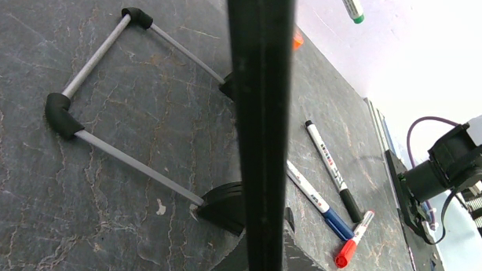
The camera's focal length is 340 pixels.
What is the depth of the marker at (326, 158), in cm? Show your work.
Physical size ≈ 14.0 cm
Opposite edges: (307, 121), (359, 221)
Size in the image = √((359 − 307)² + (221 − 121)²) = 113 px
Distance from the camera = focal length × physical size ÷ size in the image = 340 × 14.0 ÷ 113 = 42.1 cm
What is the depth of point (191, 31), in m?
0.340
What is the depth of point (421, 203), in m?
0.634
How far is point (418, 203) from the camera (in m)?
0.604
